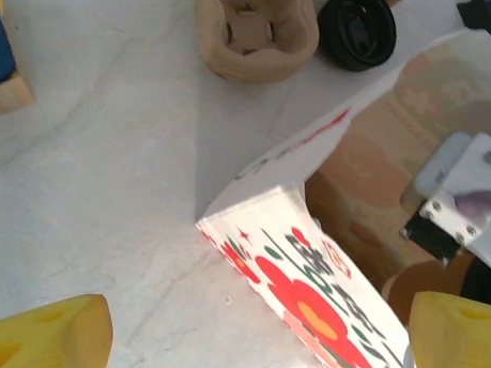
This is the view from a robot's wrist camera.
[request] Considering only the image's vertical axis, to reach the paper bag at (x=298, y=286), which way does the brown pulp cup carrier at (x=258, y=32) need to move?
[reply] down
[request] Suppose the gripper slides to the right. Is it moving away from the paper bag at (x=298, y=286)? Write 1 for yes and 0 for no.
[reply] 0
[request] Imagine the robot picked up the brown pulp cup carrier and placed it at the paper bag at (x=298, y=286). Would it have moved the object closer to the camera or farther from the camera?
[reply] closer
